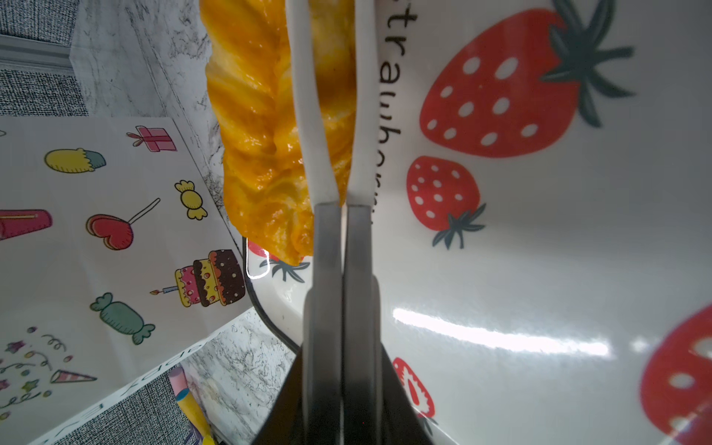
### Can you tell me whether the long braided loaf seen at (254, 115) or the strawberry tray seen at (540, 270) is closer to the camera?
the strawberry tray

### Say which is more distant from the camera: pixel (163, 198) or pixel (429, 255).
pixel (163, 198)

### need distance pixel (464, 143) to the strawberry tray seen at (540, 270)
about 5.8 cm

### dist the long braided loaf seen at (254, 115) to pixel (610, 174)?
about 15.1 cm

